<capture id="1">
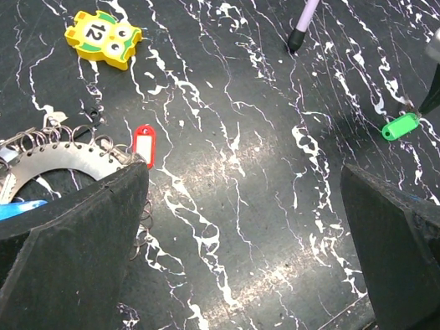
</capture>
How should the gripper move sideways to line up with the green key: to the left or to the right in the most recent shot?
right

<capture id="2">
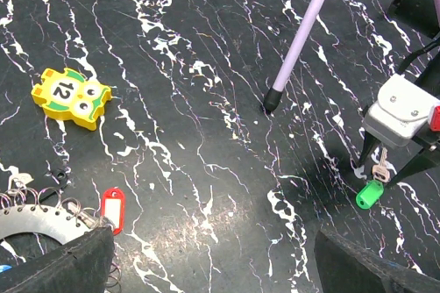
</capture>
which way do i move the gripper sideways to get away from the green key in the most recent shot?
left

